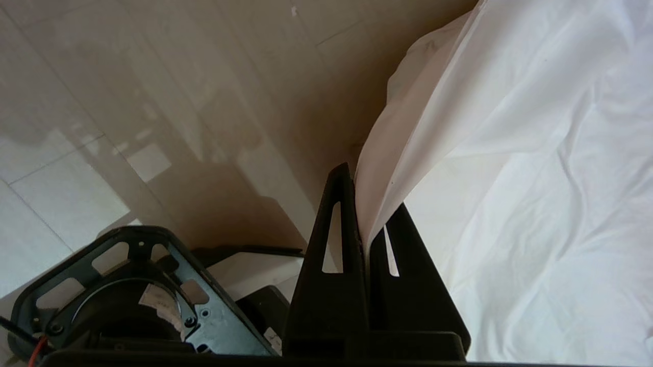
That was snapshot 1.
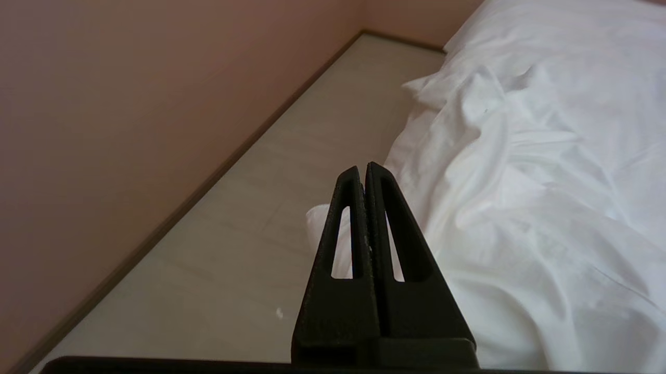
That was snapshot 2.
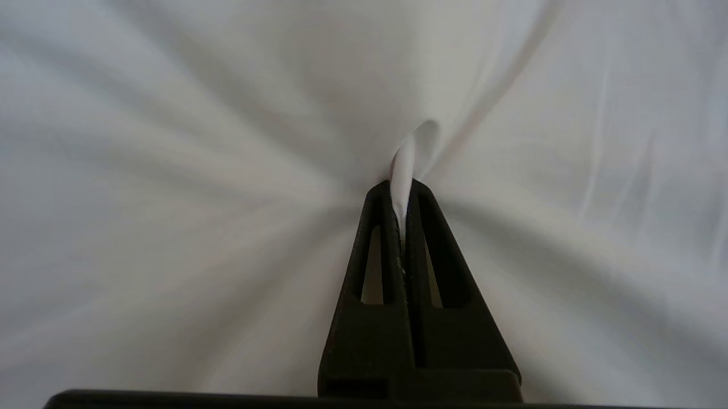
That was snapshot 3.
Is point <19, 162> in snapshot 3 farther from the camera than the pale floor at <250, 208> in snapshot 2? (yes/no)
no
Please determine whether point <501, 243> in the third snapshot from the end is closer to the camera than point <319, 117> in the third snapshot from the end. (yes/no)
yes
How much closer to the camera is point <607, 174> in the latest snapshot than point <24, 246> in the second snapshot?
51.2 cm
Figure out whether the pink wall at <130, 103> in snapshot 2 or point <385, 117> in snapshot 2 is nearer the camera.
the pink wall at <130, 103> in snapshot 2
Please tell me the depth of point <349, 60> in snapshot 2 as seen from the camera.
207.0 cm
